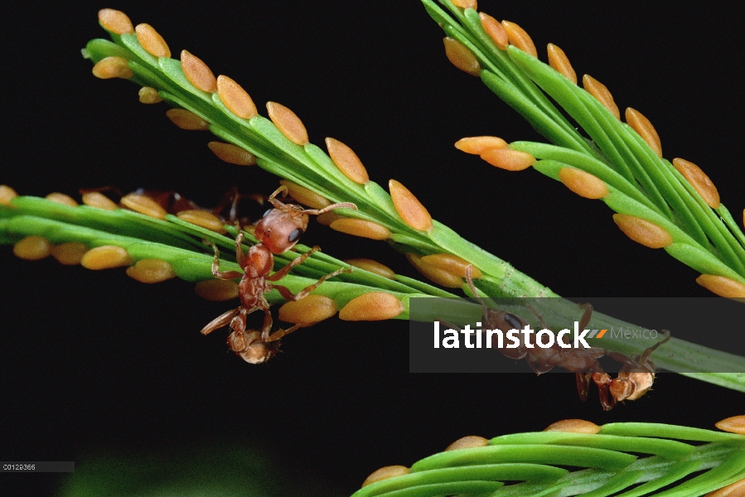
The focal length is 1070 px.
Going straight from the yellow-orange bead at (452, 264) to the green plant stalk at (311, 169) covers 0.4 cm.
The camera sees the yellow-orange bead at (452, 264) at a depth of 2.7 cm.
